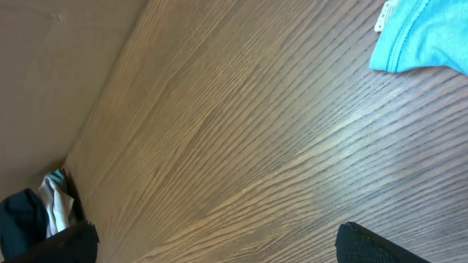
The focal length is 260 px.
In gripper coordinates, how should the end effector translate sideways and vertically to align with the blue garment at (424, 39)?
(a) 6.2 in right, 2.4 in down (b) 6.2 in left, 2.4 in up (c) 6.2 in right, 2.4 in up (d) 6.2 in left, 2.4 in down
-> (c)
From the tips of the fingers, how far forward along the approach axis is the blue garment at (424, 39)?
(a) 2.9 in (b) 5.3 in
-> (b)
